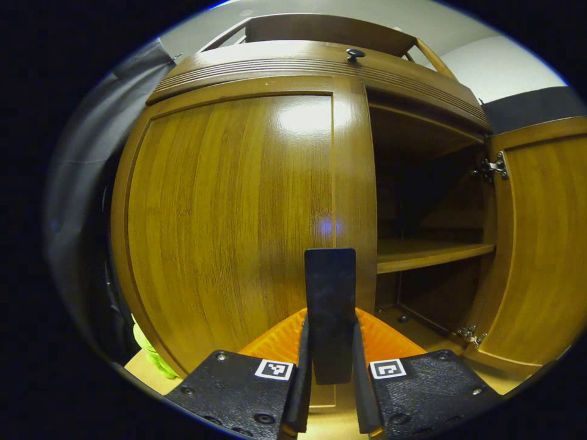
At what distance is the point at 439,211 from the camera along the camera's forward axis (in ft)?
1.087

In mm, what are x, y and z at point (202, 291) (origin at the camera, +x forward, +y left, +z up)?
(143, 79, -66)

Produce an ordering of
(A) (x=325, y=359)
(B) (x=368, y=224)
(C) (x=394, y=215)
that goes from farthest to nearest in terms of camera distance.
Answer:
1. (C) (x=394, y=215)
2. (B) (x=368, y=224)
3. (A) (x=325, y=359)

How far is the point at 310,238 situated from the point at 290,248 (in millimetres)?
18

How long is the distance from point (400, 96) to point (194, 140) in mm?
223

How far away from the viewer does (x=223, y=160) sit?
0.476 ft

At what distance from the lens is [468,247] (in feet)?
0.666

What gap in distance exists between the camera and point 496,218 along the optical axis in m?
0.184

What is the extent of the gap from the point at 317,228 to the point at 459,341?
17.37 inches

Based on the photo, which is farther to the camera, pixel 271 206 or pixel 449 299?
pixel 449 299

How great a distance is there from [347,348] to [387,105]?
10.91 inches

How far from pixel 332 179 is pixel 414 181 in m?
0.386

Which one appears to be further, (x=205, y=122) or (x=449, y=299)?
(x=449, y=299)

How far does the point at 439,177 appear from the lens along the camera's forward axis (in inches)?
12.74

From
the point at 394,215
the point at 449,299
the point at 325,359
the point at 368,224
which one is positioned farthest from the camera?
the point at 394,215

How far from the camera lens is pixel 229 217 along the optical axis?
145mm

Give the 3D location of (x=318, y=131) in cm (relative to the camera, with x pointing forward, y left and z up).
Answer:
(14.6, -1.7, 8.4)

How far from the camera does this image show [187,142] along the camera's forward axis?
0.144m

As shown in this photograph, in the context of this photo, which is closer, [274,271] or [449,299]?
[274,271]

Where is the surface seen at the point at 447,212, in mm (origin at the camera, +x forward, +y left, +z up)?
(307, -309, 18)

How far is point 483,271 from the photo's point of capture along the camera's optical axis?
20.7 cm

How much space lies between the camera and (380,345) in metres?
0.077

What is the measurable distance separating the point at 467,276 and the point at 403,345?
1.076 ft
